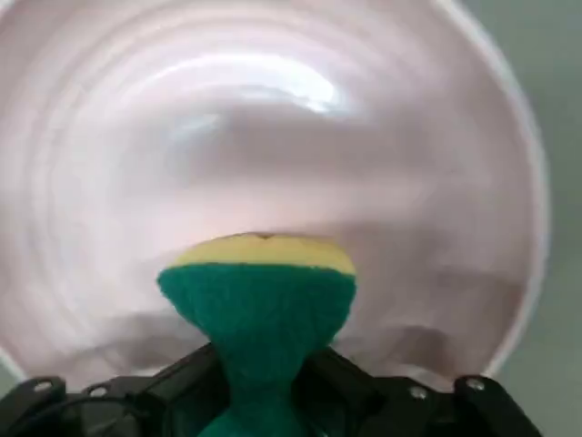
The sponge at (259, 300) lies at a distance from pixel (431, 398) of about 0.059 m.
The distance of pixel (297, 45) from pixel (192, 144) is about 0.049 m.
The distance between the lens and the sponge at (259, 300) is 0.119 m.
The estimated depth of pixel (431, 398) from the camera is 0.092 m.
